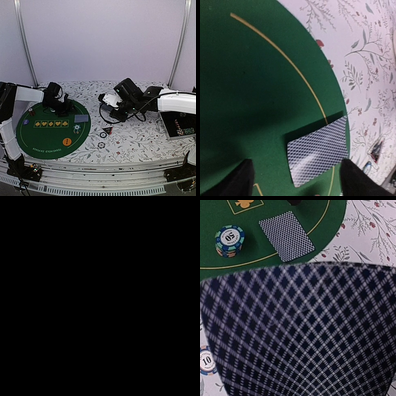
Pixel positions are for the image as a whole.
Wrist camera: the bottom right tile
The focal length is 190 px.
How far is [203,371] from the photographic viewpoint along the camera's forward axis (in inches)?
8.53

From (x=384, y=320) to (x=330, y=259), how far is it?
263 mm

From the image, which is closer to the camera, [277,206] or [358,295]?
[358,295]

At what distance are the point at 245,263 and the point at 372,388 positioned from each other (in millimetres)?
247

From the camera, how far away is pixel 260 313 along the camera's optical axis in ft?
0.146

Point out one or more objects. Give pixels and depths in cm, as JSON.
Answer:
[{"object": "held card", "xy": [308, 348], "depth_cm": 5.1}]

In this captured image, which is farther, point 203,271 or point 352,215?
point 352,215

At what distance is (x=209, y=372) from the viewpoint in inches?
8.60

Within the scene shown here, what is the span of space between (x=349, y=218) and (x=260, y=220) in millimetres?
173

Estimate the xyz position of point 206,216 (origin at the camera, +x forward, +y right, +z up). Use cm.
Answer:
(26.8, -15.5, 13.5)

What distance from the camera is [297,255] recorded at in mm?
284

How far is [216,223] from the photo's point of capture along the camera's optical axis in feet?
0.880

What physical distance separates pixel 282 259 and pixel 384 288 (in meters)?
0.235

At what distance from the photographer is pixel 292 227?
29.4 cm

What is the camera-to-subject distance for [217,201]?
0.913 ft

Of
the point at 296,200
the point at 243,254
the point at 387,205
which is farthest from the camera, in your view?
the point at 387,205

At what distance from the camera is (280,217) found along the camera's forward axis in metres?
0.296

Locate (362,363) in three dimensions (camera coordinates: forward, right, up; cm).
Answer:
(5.2, 2.0, -2.0)
